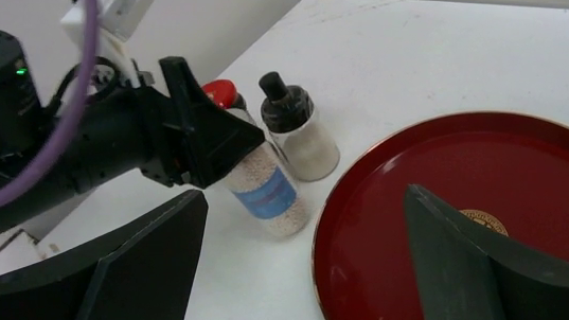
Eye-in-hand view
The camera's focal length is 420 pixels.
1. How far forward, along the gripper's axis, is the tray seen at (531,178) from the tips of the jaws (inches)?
6.1
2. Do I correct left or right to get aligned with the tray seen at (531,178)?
right
